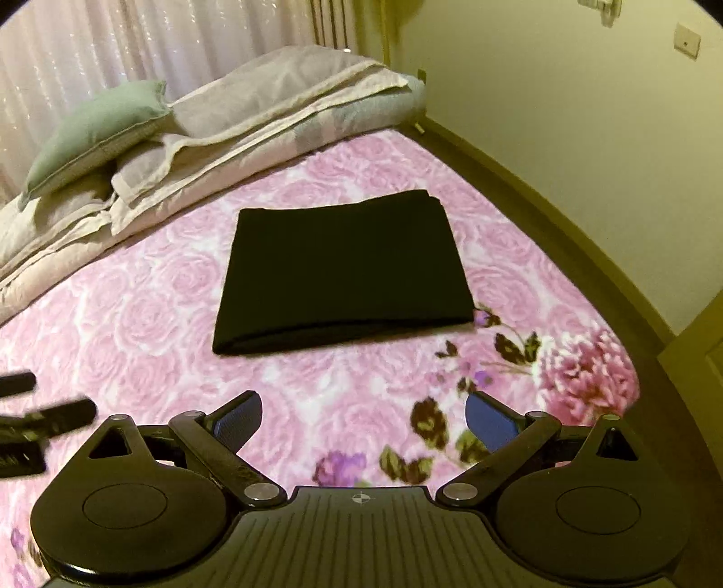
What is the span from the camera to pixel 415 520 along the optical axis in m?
0.050

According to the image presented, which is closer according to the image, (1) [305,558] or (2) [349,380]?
(1) [305,558]

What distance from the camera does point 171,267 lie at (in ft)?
1.832

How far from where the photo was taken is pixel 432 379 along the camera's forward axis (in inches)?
15.59

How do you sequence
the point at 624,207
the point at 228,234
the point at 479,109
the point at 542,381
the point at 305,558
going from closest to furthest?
1. the point at 305,558
2. the point at 542,381
3. the point at 228,234
4. the point at 624,207
5. the point at 479,109

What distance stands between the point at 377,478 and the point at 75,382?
20.70 inches

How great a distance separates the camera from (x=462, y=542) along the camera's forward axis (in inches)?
1.72

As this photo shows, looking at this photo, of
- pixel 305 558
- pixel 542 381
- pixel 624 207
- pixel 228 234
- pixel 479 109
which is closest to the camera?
pixel 305 558

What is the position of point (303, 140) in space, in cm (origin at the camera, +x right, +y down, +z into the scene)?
(-11.4, -38.3, 66.7)

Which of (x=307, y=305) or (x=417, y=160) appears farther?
(x=417, y=160)

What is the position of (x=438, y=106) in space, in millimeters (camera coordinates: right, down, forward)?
(458, -1153, 1577)

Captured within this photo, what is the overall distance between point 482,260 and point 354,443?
32.8 cm

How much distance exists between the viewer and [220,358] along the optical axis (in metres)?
0.441

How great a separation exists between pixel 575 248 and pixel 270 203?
1.267 m

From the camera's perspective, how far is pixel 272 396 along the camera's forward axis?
0.404 metres

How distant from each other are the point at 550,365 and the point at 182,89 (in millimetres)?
1744

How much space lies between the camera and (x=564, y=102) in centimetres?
91.3

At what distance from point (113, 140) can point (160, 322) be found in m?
0.418

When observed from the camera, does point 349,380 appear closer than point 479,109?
Yes

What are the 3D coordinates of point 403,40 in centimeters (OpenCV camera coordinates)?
(27.5, -157.2, 144.8)

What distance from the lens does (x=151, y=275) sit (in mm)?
554

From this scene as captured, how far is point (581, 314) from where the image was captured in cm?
42.0

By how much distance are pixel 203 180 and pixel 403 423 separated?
602 mm
